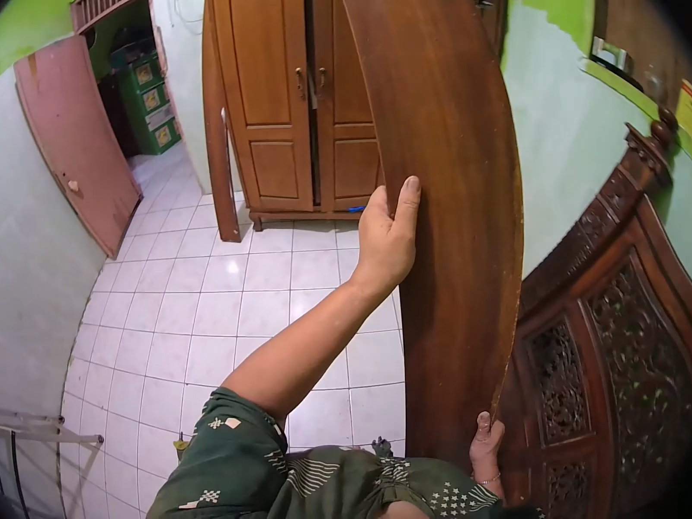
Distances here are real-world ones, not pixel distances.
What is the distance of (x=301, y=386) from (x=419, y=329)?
152 mm

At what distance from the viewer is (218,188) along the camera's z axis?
144.5 centimetres

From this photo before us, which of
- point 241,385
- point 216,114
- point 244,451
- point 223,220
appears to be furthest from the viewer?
point 223,220

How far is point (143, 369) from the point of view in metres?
1.052

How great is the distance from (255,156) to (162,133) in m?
2.281

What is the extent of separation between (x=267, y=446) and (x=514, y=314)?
315 millimetres

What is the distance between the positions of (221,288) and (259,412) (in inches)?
54.67

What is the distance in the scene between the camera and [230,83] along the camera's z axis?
38.62 inches

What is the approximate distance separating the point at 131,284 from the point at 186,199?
2.958 feet

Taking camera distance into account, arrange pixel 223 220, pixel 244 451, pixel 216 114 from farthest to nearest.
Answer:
1. pixel 223 220
2. pixel 216 114
3. pixel 244 451

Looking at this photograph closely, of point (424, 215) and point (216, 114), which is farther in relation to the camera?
point (216, 114)

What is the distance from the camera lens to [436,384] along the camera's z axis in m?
0.326

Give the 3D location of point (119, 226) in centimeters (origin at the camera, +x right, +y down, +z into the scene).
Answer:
(-186.0, -26.3, 159.0)

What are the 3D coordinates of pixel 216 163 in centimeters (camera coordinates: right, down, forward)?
(-76.2, -57.1, 137.7)

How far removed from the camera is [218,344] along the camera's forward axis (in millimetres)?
1274

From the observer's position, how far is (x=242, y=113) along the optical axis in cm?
111.8

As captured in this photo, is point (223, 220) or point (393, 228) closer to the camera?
point (393, 228)

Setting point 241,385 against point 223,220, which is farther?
point 223,220

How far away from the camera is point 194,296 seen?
140.1 cm

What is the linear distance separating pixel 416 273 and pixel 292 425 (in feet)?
3.655

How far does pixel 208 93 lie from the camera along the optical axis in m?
1.091

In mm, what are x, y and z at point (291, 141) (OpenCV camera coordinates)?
(-269, -593, 1222)

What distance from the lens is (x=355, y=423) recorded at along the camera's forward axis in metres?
1.062
